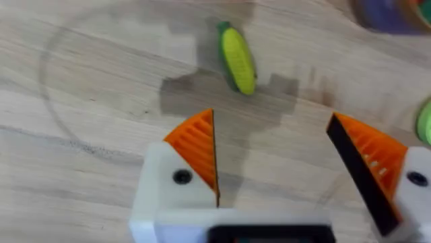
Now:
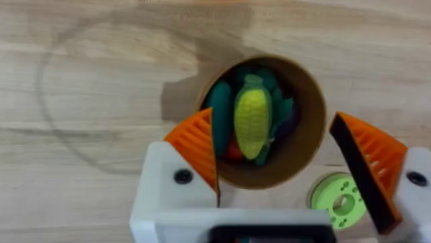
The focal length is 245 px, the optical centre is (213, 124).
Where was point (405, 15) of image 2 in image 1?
out of view
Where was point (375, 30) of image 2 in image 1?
out of view
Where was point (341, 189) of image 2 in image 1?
out of view
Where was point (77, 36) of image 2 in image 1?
out of view
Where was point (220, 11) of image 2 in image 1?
out of view
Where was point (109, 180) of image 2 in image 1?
[255, 31]
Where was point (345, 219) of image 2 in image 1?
out of view
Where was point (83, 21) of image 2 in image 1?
out of view
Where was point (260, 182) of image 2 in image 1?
out of view
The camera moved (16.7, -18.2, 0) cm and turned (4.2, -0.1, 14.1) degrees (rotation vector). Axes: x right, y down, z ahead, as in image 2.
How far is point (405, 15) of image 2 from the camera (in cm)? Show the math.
Match in image 1: out of view, so can't triangulate
Depth by eye ≈ 37.1 cm
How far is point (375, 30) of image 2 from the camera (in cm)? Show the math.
Match in image 1: out of view, so can't triangulate
Depth by eye ≈ 36.5 cm
